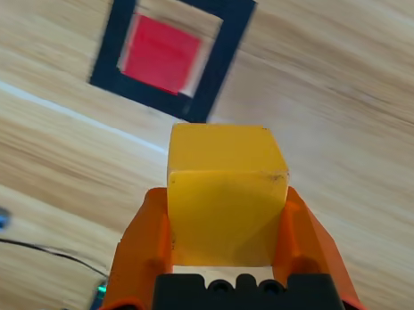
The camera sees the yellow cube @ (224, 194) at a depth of 11.8 centimeters.
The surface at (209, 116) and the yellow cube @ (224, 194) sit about 16.8 centimeters from each other.
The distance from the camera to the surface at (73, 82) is 28.1 centimeters.
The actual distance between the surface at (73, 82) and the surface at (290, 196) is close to 21.8 centimeters.
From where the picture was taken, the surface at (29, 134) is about 29.5 centimeters away.
